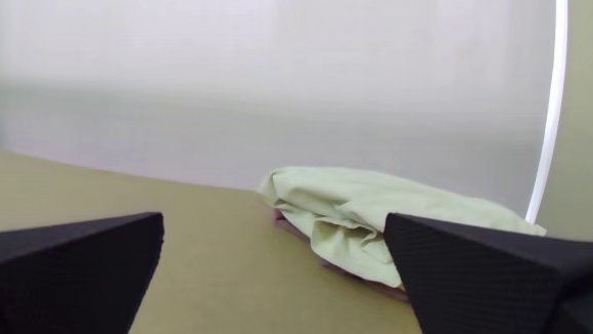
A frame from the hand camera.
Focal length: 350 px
The surface at (x=275, y=264) sits 372 millimetres from the camera.
Along the camera's viewing axis, the surface at (x=224, y=74) is 613 millimetres out.
Relative to the camera, the surface at (x=447, y=117) sits at a depth of 627 millimetres.
